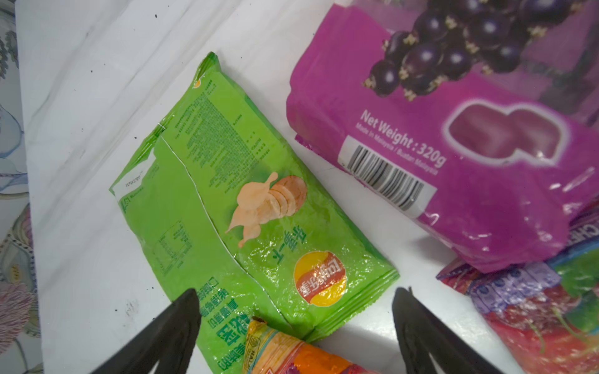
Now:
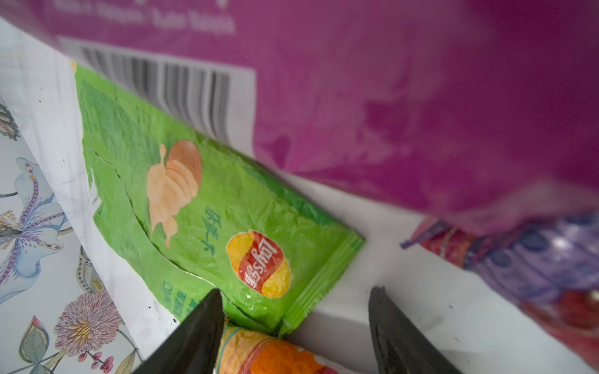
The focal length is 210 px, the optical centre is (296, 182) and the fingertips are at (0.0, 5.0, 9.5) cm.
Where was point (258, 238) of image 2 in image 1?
[331, 257]
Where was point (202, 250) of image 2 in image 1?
[270, 257]
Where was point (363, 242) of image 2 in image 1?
[398, 277]
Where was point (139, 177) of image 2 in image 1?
[227, 184]
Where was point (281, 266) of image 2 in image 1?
[339, 281]
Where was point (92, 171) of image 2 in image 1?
[154, 159]
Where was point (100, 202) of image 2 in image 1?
[138, 187]
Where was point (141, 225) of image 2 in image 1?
[212, 222]
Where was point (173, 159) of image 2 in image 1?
[282, 185]
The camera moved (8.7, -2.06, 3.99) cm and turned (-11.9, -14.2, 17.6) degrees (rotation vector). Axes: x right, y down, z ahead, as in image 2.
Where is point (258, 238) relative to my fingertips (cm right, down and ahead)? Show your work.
In image 1: (331, 257)
Lens distortion: small
Corrected for the turn = (331, 257) rotated by (11.9, 14.2, -17.6) degrees = (400, 193)
Shift in x = 400 − 258 = 142 px
Pixels from centre = 400 − 296 = 104 px
Depth = (focal length × move right − pixels from centre × move ahead) ÷ shift = (210 × 8.7 − 104 × 3.99) ÷ 142 = (1827 − 414.96) ÷ 142 = 1412.04 ÷ 142 = 9.9 cm
Right of the camera ≈ -1.8 cm
Down from the camera ≈ 2.5 cm
Offset = (right, down, depth) − fingertips = (-1.8, 2.5, 9.9) − (0.0, 5.0, 9.5) = (-1.8, -2.5, 0.4) cm
Is that point where the fingertips would close? no
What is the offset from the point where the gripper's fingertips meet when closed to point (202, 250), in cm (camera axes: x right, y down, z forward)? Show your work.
In image 1: (270, 257)
Lens distortion: small
Corrected for the turn = (270, 257) rotated by (11.9, 14.2, -17.6) degrees = (338, 208)
Shift in x = 338 − 202 = 136 px
Pixels from centre = 338 − 296 = 42 px
Depth = (focal length × move right − pixels from centre × move ahead) ÷ shift = (210 × 8.7 − 42 × 3.99) ÷ 136 = (1827 − 167.58) ÷ 136 = 1659.42 ÷ 136 = 12.2 cm
Right of the camera ≈ -5.4 cm
Down from the camera ≈ 3.7 cm
Offset = (right, down, depth) − fingertips = (-5.4, 3.7, 12.2) − (0.0, 5.0, 9.5) = (-5.4, -1.3, 2.7) cm
Is that point where the fingertips would close? no
